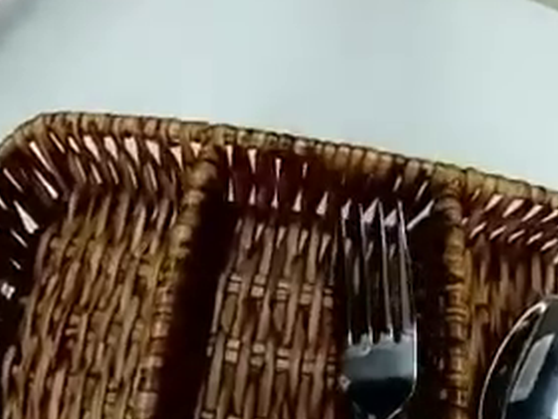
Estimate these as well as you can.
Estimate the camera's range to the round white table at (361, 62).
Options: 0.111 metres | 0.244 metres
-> 0.244 metres
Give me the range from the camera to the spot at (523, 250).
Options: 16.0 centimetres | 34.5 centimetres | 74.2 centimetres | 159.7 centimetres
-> 16.0 centimetres
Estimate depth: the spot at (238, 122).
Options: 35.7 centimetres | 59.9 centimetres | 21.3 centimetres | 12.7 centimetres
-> 21.3 centimetres
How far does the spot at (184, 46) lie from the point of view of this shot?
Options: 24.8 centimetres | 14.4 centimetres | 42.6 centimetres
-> 24.8 centimetres
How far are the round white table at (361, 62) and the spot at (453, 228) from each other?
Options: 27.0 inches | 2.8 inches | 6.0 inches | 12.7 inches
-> 6.0 inches
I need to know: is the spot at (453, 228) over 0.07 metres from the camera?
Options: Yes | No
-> Yes
